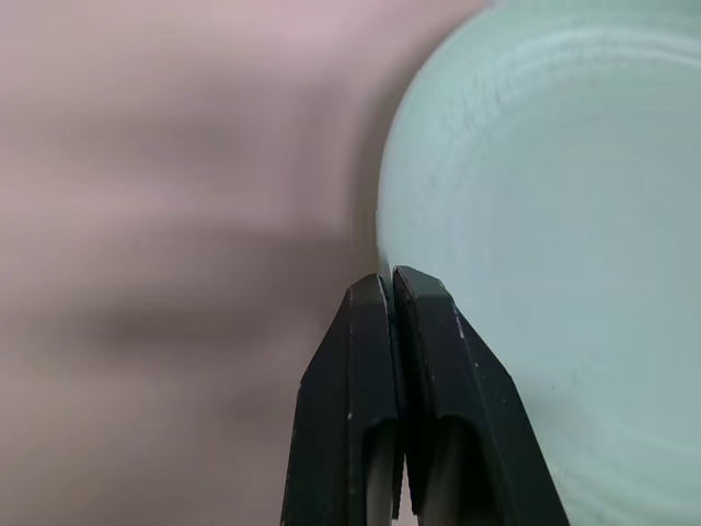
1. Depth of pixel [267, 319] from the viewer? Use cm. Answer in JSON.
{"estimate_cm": 11.1}
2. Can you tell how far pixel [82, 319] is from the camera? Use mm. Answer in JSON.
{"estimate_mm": 104}
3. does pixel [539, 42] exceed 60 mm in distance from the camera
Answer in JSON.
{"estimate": true}
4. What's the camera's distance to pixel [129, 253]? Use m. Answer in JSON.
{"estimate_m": 0.111}
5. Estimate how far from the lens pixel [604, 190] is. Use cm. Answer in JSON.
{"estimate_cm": 14.0}
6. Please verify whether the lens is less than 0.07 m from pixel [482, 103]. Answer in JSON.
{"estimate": false}
